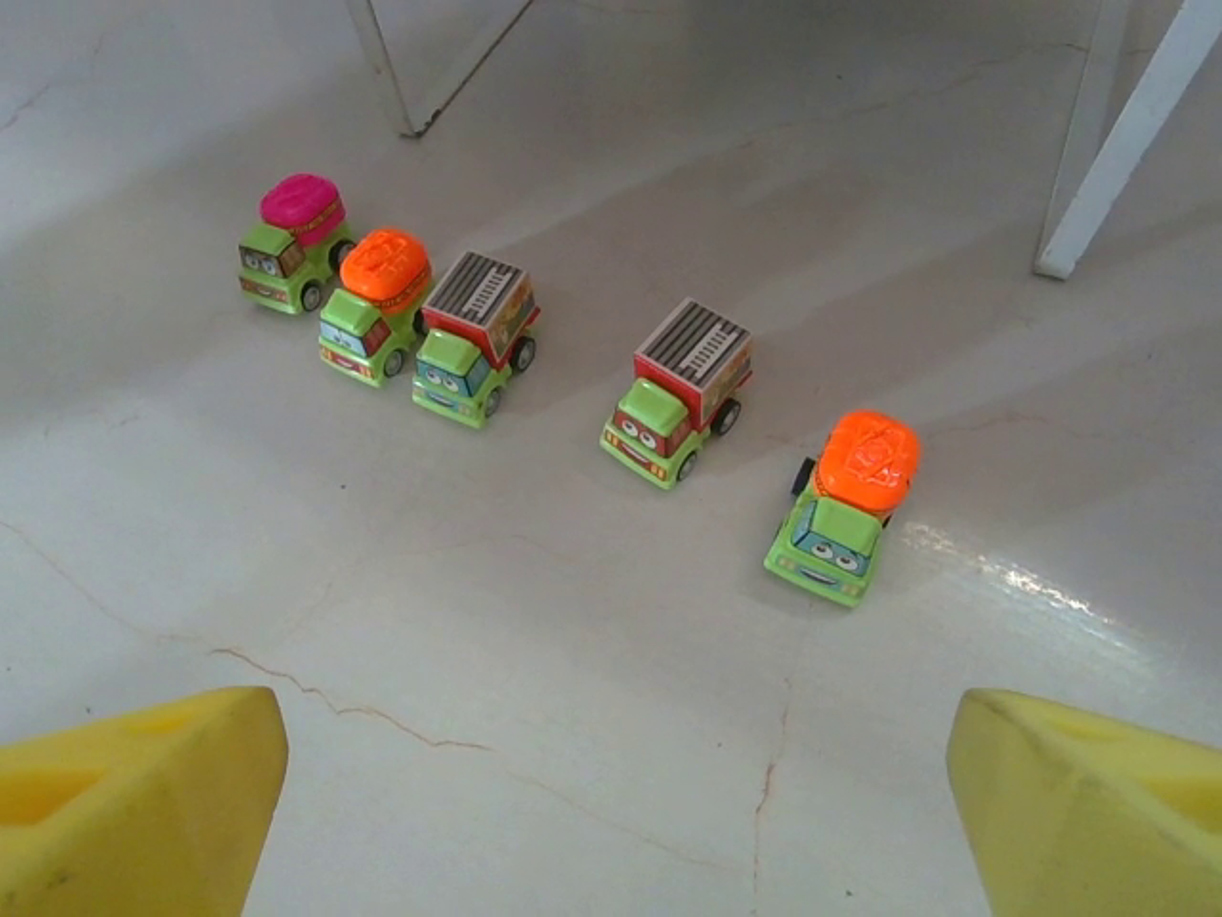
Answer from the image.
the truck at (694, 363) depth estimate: 22.8 centimetres
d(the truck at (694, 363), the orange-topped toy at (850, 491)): 5.9 centimetres
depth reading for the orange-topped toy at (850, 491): 20.7 centimetres
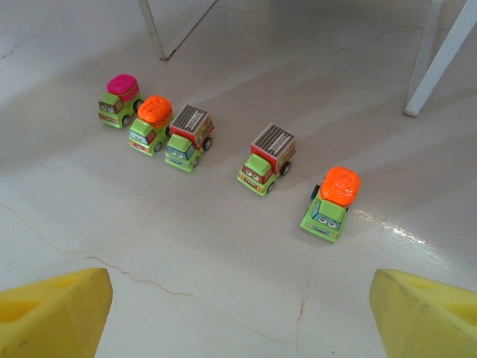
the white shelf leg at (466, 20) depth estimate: 19.8 centimetres
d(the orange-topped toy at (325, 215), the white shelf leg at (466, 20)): 16.3 centimetres
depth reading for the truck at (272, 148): 23.2 centimetres
